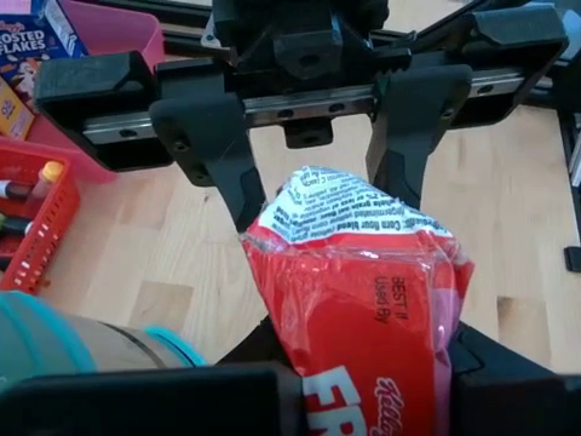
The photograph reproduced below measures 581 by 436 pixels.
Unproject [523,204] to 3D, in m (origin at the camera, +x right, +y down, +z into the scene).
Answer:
(0.250, -0.015, 0.402)

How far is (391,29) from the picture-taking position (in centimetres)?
51.9

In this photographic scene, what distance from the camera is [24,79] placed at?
0.406m

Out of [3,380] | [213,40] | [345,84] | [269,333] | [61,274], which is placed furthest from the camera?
[213,40]

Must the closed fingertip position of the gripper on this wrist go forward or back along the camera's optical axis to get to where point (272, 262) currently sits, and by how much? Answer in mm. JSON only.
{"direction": "back", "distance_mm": 35}

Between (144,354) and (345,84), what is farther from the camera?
(144,354)

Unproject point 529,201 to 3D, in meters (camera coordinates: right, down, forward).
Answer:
(0.257, -0.018, 0.403)

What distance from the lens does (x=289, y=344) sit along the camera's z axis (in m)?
0.065

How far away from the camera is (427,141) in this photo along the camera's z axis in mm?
134

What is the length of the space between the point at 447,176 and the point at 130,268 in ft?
1.102

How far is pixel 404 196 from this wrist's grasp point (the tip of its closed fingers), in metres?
0.043

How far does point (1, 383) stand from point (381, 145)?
141 millimetres

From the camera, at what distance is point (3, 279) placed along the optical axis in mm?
317

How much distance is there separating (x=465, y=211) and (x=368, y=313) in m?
0.378

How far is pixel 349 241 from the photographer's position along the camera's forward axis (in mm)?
71

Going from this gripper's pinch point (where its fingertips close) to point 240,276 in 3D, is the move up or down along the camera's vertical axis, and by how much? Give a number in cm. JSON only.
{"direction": "down", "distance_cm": 3.4}

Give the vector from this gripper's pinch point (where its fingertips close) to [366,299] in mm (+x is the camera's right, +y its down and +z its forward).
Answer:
(-5, -7, -46)

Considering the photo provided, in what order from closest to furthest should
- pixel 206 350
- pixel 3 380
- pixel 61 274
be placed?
pixel 3 380 → pixel 206 350 → pixel 61 274

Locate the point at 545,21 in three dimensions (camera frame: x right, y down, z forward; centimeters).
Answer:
(8.6, -6.6, 12.6)

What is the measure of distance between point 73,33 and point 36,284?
0.248 m

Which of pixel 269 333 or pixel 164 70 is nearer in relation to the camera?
pixel 269 333

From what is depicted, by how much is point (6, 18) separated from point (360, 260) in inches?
16.58

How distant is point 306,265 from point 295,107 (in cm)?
9.6

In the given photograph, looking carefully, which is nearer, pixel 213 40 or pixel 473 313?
pixel 473 313

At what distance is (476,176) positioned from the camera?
1.370ft

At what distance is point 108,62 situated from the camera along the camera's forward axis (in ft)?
0.428

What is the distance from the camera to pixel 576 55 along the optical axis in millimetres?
416
